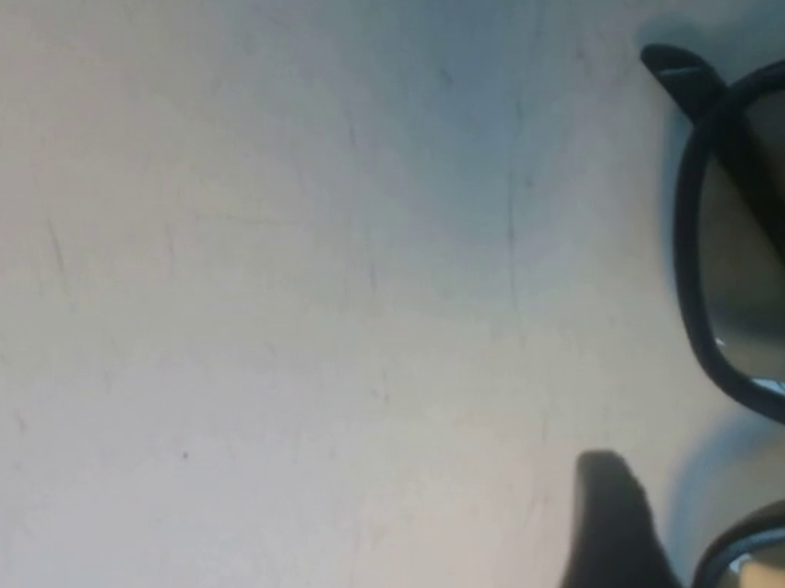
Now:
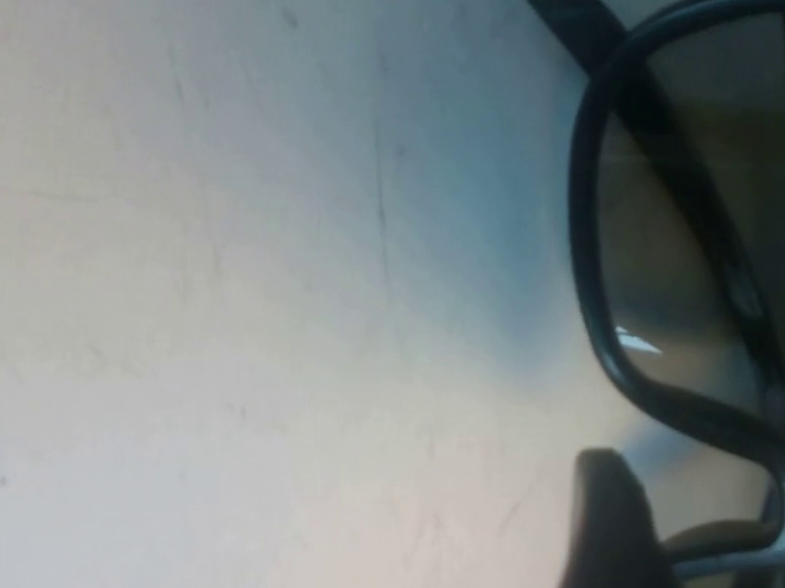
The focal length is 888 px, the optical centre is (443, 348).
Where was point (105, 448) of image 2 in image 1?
[270, 429]
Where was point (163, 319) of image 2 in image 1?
[325, 322]
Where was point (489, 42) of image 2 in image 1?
[608, 95]
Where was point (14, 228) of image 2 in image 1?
[210, 245]
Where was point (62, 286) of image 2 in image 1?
[246, 293]
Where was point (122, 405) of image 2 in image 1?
[286, 393]
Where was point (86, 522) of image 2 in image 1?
[250, 492]
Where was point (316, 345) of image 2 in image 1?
[448, 347]
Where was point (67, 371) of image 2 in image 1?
[244, 363]
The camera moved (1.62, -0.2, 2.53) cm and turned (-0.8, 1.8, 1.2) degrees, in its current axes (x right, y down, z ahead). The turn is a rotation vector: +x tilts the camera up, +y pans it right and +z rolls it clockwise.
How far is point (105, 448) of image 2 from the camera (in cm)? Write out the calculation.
Match in image 1: (270, 429)
Lens distortion: small
Corrected for the turn = (270, 429) rotated by (0.8, -1.8, -1.2) degrees = (243, 421)
Shift in x = 243 - 105 = 138 px
Pixels from centre = 243 - 443 = -200 px
Depth = (focal length × move right - pixels from centre × move ahead) / shift = (888 × 1.62 - (-200) × 2.53) / 138 = (1438.56 - (-506)) / 138 = 1944.56 / 138 = 14.1 cm
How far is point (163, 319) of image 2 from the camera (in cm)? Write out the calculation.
Match in image 1: (325, 322)
Lens distortion: small
Corrected for the turn = (325, 322) rotated by (0.8, -1.8, -1.2) degrees = (296, 312)
Shift in x = 296 - 163 = 133 px
Pixels from centre = 296 - 443 = -147 px
Depth = (focal length × move right - pixels from centre × move ahead) / shift = (888 × 1.62 - (-147) × 2.53) / 133 = (1438.56 - (-371.91)) / 133 = 1810.47 / 133 = 13.6 cm
